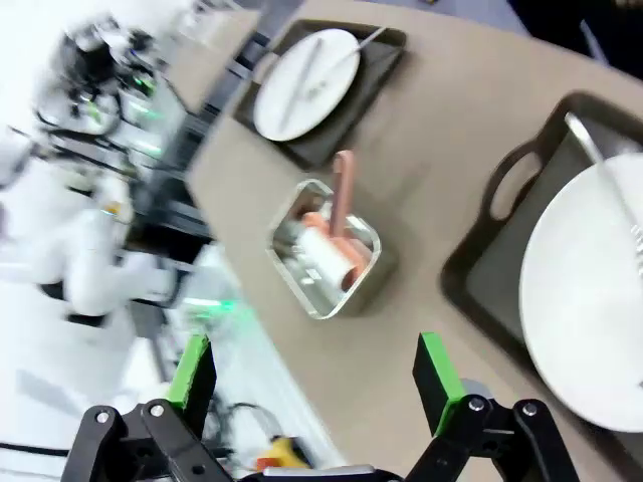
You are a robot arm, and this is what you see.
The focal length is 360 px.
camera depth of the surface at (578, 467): 23.2cm
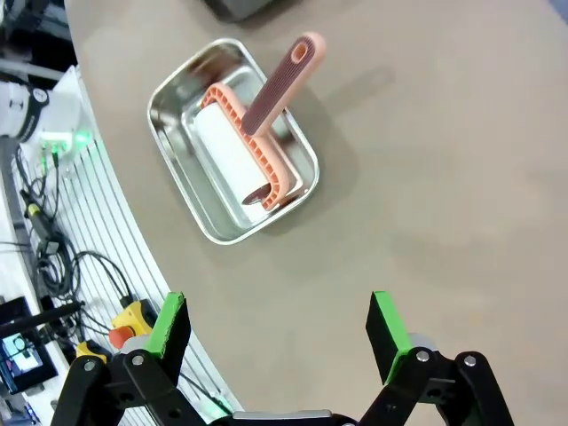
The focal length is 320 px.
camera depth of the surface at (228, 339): 35.6cm
